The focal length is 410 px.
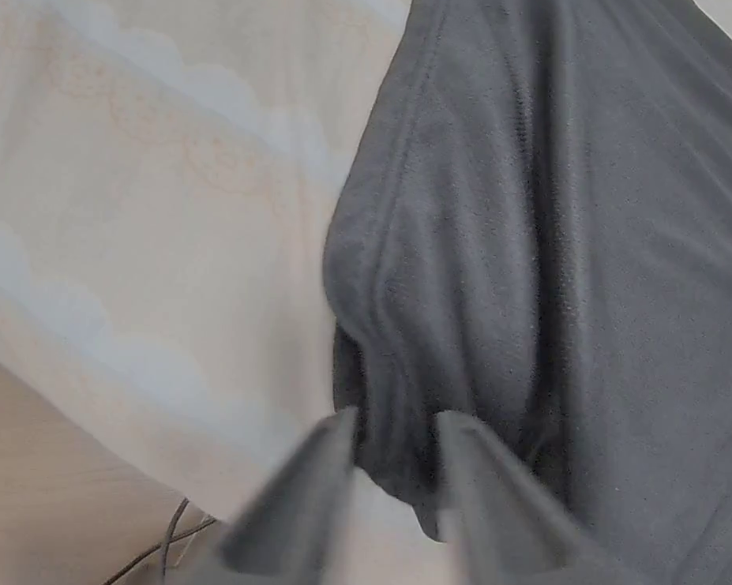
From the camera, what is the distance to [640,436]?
14.5cm

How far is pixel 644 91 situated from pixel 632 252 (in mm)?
104

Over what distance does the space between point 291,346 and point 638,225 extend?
0.509 feet

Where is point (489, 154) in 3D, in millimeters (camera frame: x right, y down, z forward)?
(41, -45, 127)

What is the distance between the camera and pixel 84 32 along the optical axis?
0.324 ft

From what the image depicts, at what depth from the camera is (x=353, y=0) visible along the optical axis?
13.0 cm

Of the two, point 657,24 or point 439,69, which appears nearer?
point 439,69

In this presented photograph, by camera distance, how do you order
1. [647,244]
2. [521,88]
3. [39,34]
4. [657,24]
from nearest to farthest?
[39,34], [521,88], [647,244], [657,24]

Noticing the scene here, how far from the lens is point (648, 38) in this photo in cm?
18.8

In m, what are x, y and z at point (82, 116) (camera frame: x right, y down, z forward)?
(-0.083, -0.047, 0.097)

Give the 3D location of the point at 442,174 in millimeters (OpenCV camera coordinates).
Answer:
(24, -37, 123)

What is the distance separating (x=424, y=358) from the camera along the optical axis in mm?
127

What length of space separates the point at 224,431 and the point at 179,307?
33 millimetres

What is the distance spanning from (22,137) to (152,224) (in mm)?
50

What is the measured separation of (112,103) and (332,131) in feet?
0.220

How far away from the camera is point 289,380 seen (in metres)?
0.106

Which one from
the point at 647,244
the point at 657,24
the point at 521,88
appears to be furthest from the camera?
the point at 657,24

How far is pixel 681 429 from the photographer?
15.2 centimetres

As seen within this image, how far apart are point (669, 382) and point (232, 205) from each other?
185mm

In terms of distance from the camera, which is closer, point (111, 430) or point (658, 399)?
point (111, 430)

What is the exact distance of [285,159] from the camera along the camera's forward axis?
0.113m

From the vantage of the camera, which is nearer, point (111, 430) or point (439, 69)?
point (111, 430)

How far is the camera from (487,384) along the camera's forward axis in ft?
0.436
